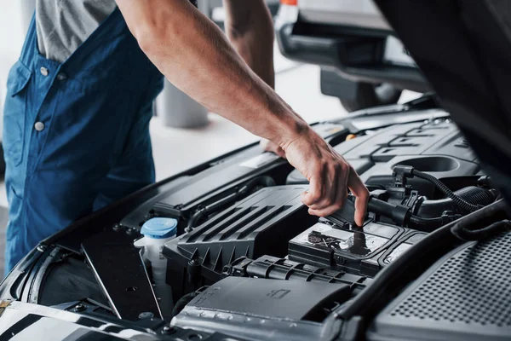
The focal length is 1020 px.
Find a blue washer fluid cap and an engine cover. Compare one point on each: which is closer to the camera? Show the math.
Blue washer fluid cap: at (159, 228), depth ~ 220.0 cm
Engine cover: at (408, 150), depth ~ 252.5 cm
Compare the depths: 220.0 < 252.5
Closer: blue washer fluid cap
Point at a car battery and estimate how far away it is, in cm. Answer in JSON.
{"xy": [352, 246], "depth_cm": 199.4}
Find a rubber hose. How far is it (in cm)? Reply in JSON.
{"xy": [450, 204], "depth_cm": 212.8}
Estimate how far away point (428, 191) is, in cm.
224.7
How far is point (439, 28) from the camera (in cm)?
151.9
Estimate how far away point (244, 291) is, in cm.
183.1
